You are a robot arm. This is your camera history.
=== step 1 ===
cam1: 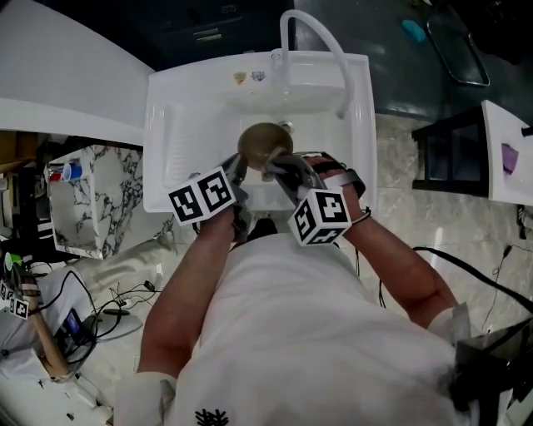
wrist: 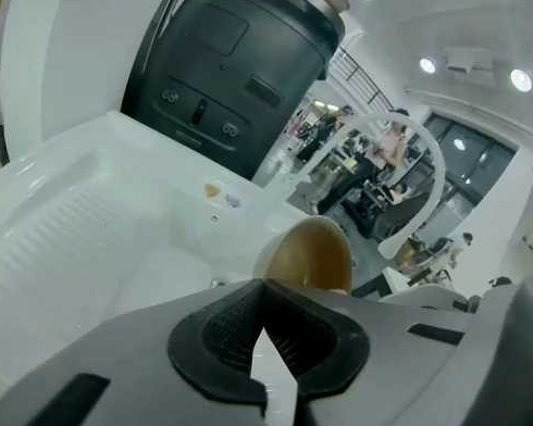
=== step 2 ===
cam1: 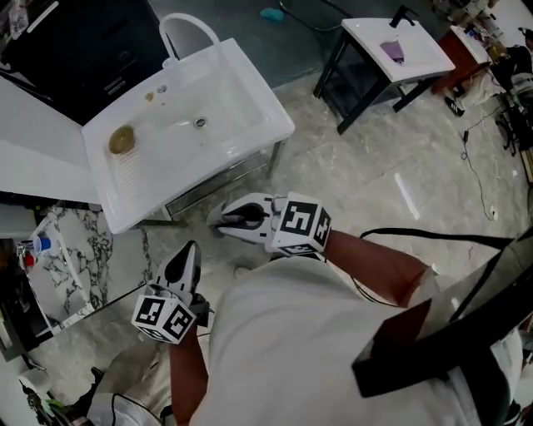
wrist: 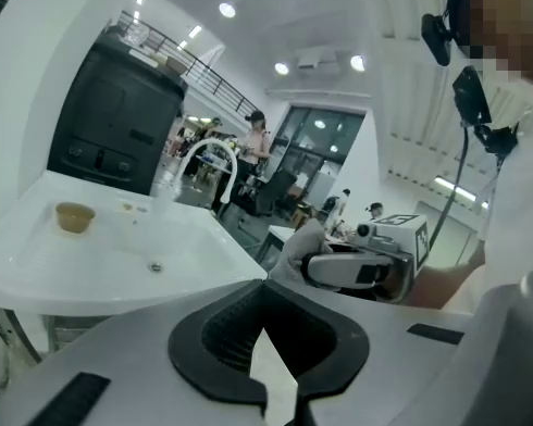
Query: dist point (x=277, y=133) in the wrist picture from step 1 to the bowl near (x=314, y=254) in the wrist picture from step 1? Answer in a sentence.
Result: My estimate is 51.1 cm.
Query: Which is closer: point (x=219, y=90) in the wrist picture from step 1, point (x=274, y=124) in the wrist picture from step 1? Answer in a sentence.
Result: The closer one is point (x=219, y=90) in the wrist picture from step 1.
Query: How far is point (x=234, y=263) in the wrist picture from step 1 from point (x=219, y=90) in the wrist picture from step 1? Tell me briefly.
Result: Roughly 50.4 cm.
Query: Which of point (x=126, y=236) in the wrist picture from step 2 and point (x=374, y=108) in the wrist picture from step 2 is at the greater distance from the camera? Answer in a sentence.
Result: Point (x=374, y=108) in the wrist picture from step 2 is the farther one.
